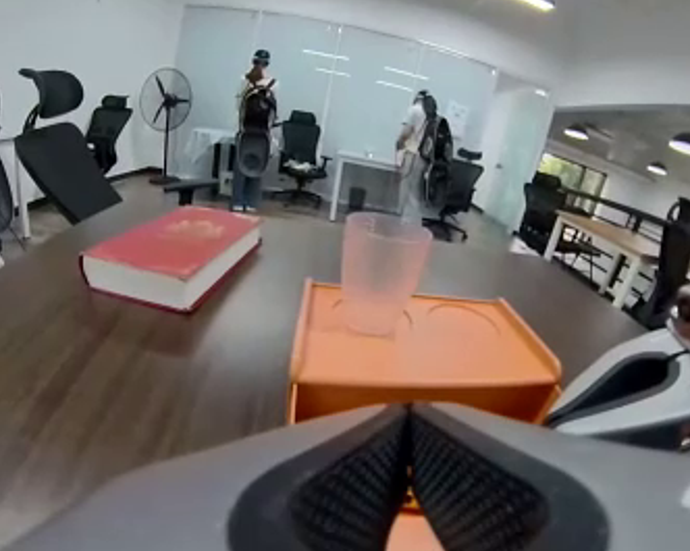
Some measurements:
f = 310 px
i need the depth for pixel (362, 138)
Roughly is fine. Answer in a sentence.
The depth is 12 feet.
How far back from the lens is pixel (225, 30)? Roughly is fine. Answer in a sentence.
Pixel (225, 30) sits about 11 feet away.
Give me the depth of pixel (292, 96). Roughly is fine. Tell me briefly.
Depth: 12 feet.
